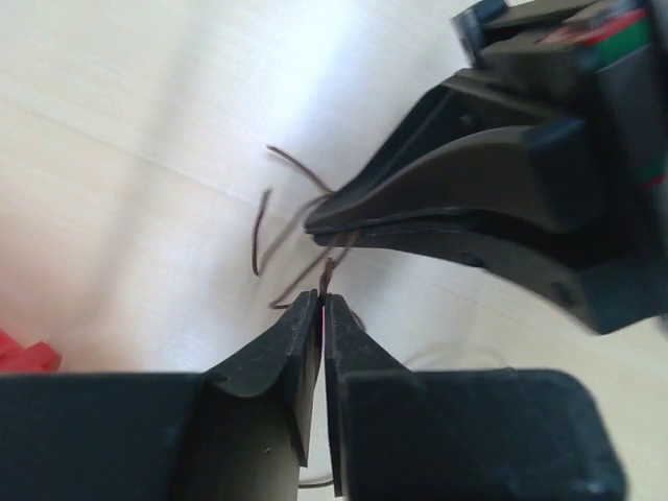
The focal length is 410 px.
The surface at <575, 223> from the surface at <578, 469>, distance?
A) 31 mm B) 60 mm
B)
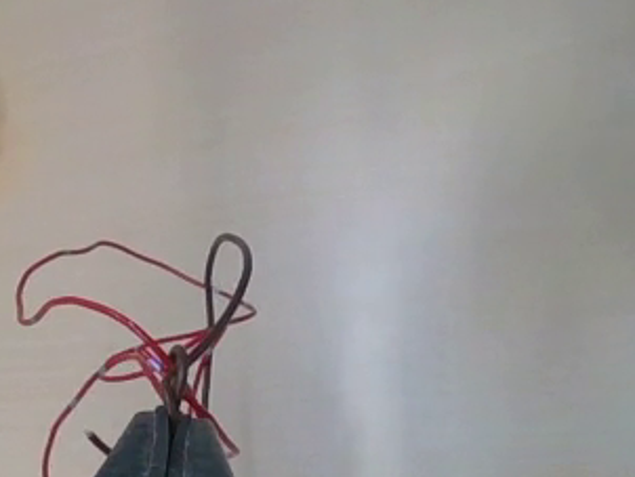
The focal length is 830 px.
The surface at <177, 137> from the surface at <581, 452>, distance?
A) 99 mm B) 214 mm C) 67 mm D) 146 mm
B)
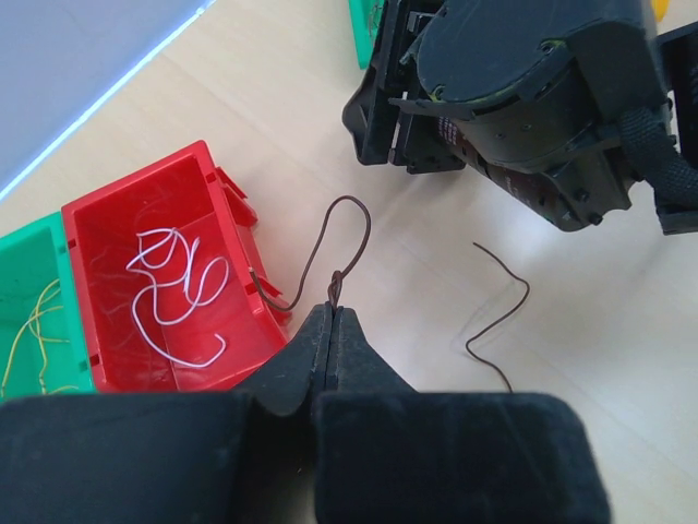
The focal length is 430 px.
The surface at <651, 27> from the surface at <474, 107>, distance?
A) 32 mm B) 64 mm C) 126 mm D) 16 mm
B)
